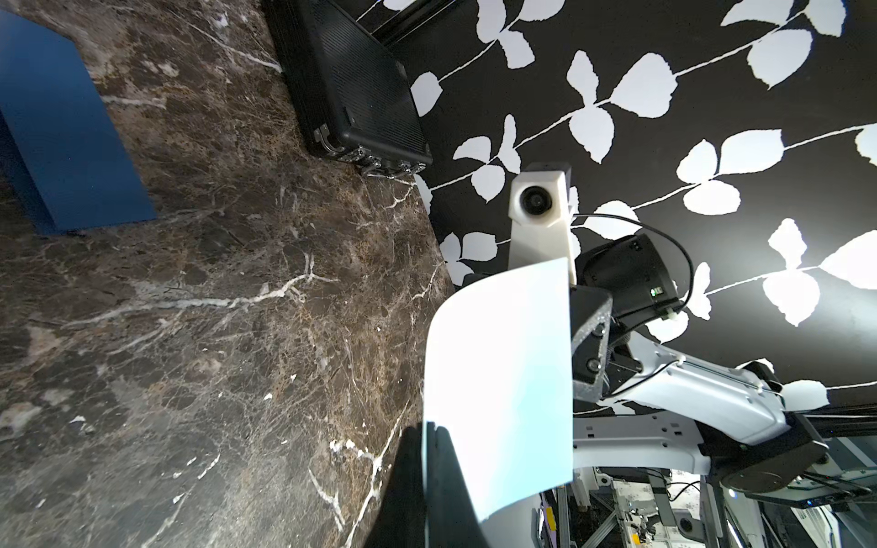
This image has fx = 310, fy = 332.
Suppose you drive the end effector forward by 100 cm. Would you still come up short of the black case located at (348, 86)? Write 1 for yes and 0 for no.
0

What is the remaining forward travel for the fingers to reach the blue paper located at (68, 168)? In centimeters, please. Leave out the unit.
13.3

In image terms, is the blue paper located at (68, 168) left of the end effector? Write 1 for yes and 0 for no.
1

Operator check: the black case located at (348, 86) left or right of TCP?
left

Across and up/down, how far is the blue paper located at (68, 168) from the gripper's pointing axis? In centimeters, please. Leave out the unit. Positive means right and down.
(-22.5, -5.3)

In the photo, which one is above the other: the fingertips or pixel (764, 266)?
pixel (764, 266)

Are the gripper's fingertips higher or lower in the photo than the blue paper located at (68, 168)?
lower

